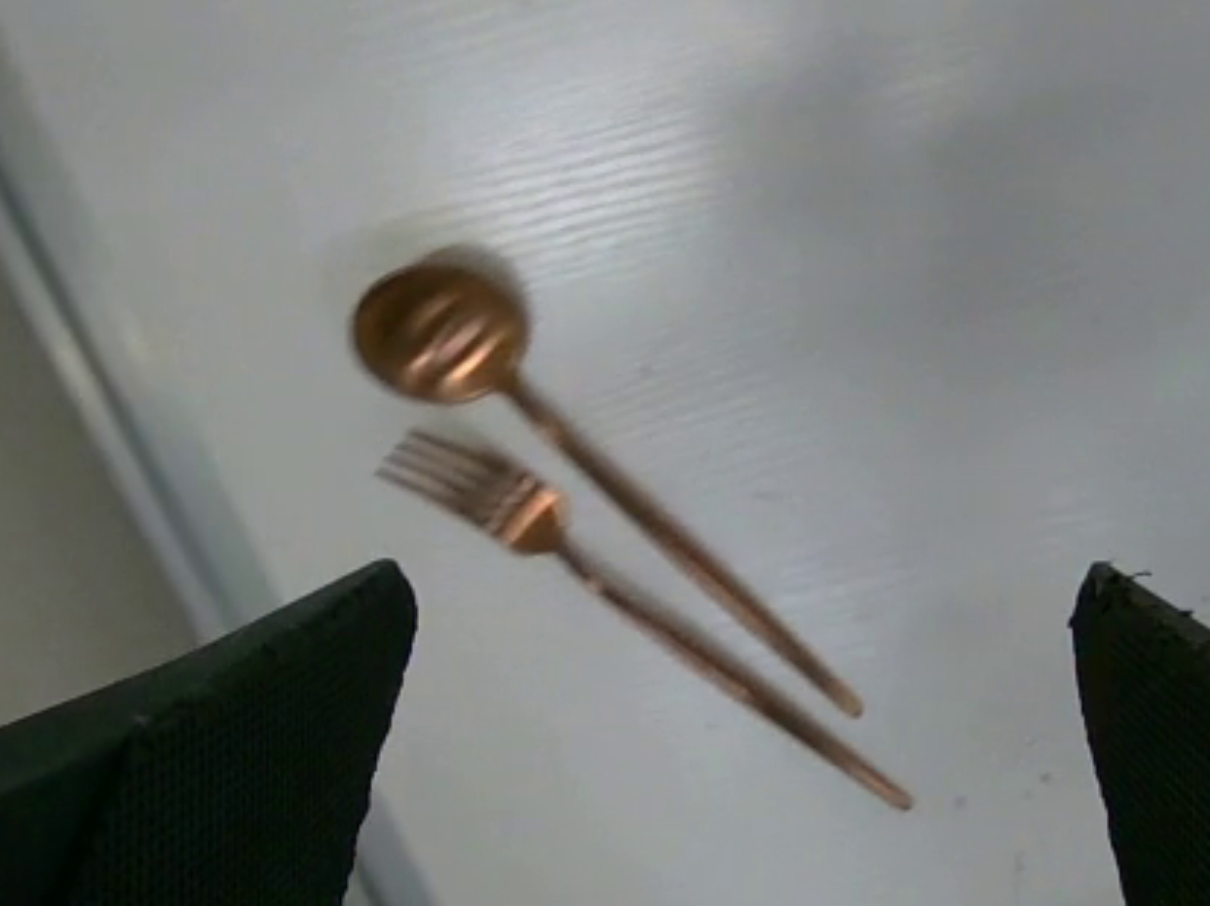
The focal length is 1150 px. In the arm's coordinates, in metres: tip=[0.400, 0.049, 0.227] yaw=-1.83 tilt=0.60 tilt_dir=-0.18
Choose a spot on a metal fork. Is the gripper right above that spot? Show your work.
Metal fork: pixel (483, 486)
Spot straight below the gripper: (801, 313)
Gap right in the picture ≈ -0.103 m
Gap up in the picture ≈ -0.058 m
Picture right, in the arm's axes = (cos(yaw), sin(yaw)) = (cos(-1.83), sin(-1.83)) = (-0.256, -0.967)
Picture up, in the arm's axes = (-sin(yaw), cos(yaw)) = (0.967, -0.256)
Move = gap right * picture right + gap up * picture up = -0.103 * (-0.256, -0.967) + (-0.058) * (0.967, -0.256) = (-0.030, 0.114) m
Target = tip + move = (0.400, 0.049) + (-0.030, 0.114) = (0.370, 0.163) m
Length of the move = sqrt((-0.030)^2 + 0.114^2) = 0.118 m
Lined up (within 0.02 m)? 0.118 >= 0.02, so no
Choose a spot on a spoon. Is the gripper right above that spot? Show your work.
Spoon: pixel (439, 328)
Spot straight below the gripper: (801, 313)
Gap right in the picture ≈ -0.107 m
Gap up in the picture ≈ -0.003 m
Picture right, in the arm's axes = (cos(yaw), sin(yaw)) = (cos(-1.83), sin(-1.83)) = (-0.256, -0.967)
Picture up, in the arm's axes = (-sin(yaw), cos(yaw)) = (0.967, -0.256)
Move = gap right * picture right + gap up * picture up = -0.107 * (-0.256, -0.967) + (-0.003) * (0.967, -0.256) = (0.024, 0.104) m
Target = tip + move = (0.400, 0.049) + (0.024, 0.104) = (0.424, 0.153) m
Length of the move = sqrt(0.024^2 + 0.104^2) = 0.107 m
Lined up (within 0.02 m)? 0.107 >= 0.02, so no
